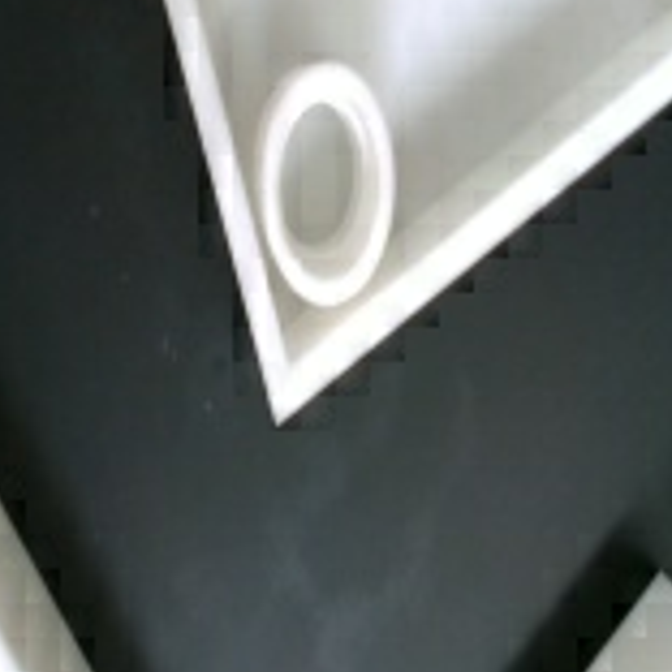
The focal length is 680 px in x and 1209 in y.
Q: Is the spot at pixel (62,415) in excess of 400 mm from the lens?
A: no
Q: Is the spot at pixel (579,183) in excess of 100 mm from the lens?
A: yes
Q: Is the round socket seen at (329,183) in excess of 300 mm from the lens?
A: no
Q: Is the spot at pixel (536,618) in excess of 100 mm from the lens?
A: yes
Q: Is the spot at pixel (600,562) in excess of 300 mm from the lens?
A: no
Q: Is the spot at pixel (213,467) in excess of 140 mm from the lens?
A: yes
